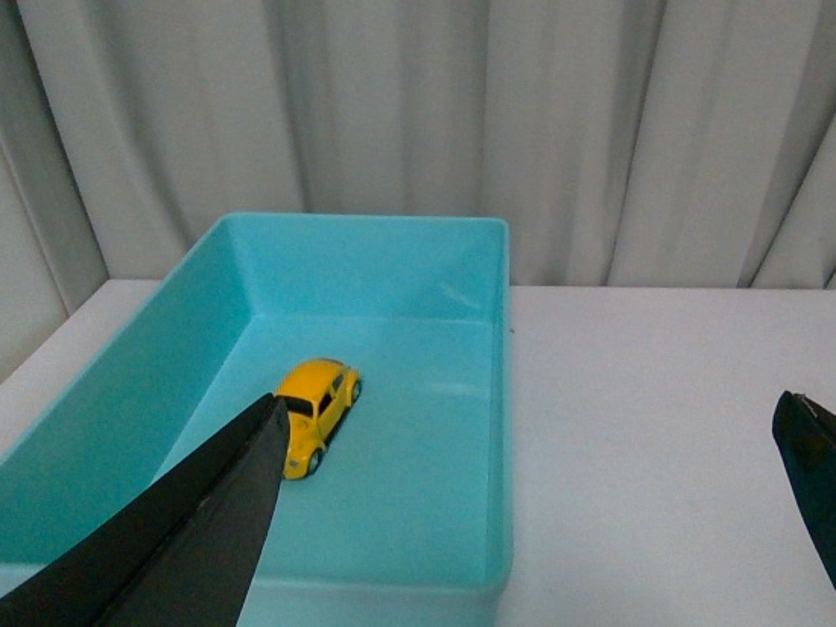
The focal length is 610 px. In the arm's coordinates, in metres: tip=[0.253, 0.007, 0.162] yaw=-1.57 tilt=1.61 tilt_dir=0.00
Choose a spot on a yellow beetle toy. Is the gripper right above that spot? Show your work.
Yellow beetle toy: pixel (318, 416)
Where the gripper would land: below the image
Offset right in the image ~ -0.097 m
Offset up in the image ~ 0.215 m
Image right, in the arm's axes = (cos(yaw), sin(yaw)) = (cos(-1.57), sin(-1.57)) = (0.001, -1.000)
Image up, in the arm's axes = (-sin(yaw), cos(yaw)) = (1.000, 0.001)
Move = offset right * image right + offset up * image up = -0.097 * (0.001, -1.000) + 0.215 * (1.000, 0.001) = (0.215, 0.097) m
New position = tip + move = (0.253, 0.007) + (0.215, 0.097) = (0.468, 0.104) m
Length of the move = sqrt(0.215**2 + 0.097**2) = 0.236 m
Lined up (within 0.02 m)? 0.236 >= 0.02, so no
